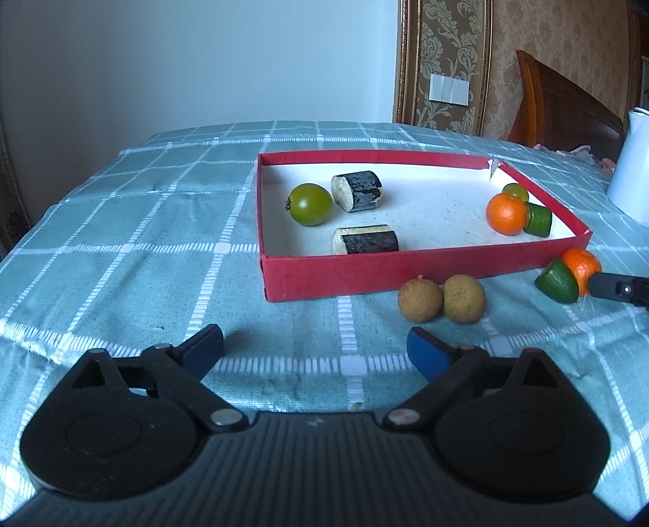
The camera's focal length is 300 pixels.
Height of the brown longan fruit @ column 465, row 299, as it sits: 26 mm
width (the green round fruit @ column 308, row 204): 34 mm
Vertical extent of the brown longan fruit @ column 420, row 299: 22 mm
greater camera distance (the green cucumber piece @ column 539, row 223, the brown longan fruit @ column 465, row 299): The green cucumber piece
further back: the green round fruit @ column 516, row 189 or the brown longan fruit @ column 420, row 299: The green round fruit
